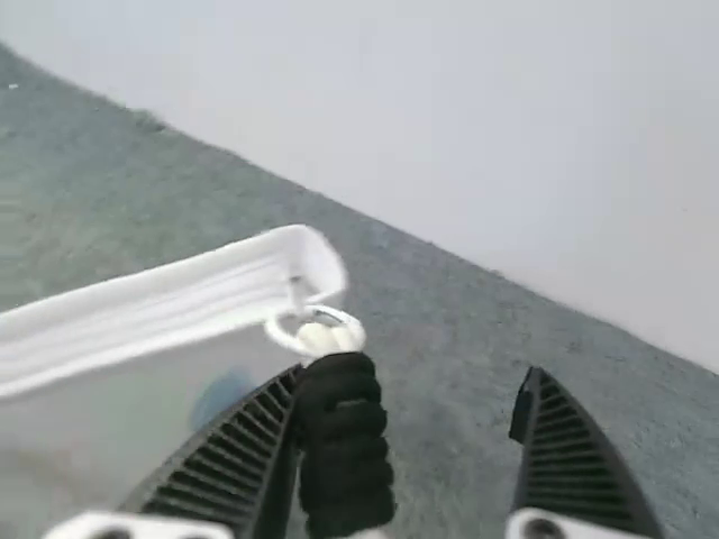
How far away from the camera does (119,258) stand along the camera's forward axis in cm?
39.2

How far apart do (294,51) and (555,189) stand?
0.243 m

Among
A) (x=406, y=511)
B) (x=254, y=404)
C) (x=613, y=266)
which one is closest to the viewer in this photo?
(x=254, y=404)

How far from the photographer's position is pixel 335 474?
0.111 m

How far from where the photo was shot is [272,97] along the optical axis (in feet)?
1.496

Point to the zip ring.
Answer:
(276, 331)

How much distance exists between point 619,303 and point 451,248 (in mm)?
154

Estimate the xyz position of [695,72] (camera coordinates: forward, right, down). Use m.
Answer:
(0.352, 0.227, -0.137)

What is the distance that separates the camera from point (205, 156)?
0.496m

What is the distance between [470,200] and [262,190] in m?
0.193

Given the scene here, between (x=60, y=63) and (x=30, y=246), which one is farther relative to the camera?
(x=60, y=63)

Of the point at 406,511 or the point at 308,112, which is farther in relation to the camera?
the point at 308,112

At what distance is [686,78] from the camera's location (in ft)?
1.167

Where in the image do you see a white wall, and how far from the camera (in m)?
(506, 112), 0.391 m

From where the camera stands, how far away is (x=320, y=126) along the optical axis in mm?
456

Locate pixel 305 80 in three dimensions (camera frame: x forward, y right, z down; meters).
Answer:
(0.433, -0.055, -0.162)

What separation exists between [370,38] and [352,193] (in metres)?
0.141

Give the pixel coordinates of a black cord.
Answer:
(339, 439)

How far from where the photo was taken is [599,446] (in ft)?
0.291

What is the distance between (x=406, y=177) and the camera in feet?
1.492
